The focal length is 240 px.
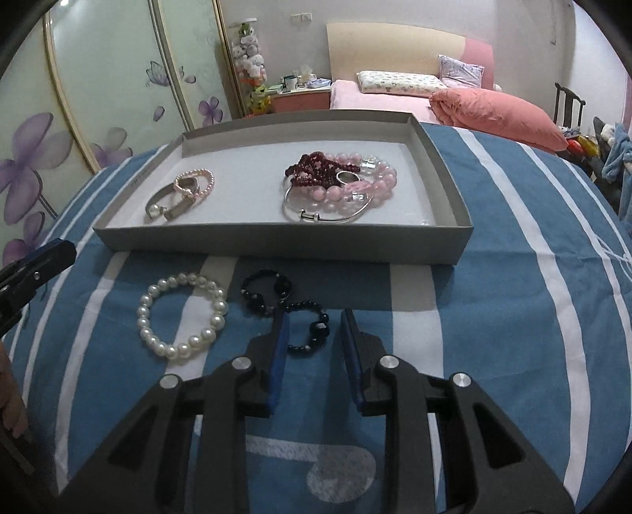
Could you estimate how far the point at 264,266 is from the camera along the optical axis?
6.25 inches

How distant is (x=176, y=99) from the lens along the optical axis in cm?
109.9

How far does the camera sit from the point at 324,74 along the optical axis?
1663mm

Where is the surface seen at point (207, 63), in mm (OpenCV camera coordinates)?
(-821, -1483, 1268)

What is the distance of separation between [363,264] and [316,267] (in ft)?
0.10

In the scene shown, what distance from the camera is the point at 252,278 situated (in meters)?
0.15

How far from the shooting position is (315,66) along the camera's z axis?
1.60 metres

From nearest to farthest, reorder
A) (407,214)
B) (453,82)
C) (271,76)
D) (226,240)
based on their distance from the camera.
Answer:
(226,240), (407,214), (453,82), (271,76)

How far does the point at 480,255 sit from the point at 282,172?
19.2cm

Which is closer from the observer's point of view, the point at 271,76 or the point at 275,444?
the point at 275,444

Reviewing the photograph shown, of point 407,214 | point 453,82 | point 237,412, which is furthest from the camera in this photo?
point 453,82

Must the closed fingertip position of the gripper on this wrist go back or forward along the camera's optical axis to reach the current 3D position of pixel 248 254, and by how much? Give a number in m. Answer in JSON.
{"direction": "forward", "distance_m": 0.032}

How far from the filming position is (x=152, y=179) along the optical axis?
0.25 metres

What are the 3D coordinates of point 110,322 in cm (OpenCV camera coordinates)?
(-16.7, 5.2, 14.1)

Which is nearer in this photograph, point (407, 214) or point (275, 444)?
point (275, 444)

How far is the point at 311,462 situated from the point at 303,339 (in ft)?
0.22

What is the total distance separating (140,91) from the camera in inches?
31.52

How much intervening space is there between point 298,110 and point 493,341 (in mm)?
1982

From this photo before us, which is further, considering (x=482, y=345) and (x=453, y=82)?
(x=453, y=82)

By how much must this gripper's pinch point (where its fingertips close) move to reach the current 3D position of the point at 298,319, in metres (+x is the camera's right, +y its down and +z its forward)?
(-0.010, -0.002, 0.004)

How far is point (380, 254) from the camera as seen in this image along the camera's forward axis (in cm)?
14.2

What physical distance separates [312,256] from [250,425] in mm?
106

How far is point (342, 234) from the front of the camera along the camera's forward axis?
0.432ft

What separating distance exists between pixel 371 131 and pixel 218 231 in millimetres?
220

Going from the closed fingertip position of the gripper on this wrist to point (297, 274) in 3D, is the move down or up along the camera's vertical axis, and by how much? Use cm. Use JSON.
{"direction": "up", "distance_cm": 2.6}

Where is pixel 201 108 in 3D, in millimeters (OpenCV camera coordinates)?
(-809, -1063, 1347)

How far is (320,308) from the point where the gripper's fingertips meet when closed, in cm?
1.0
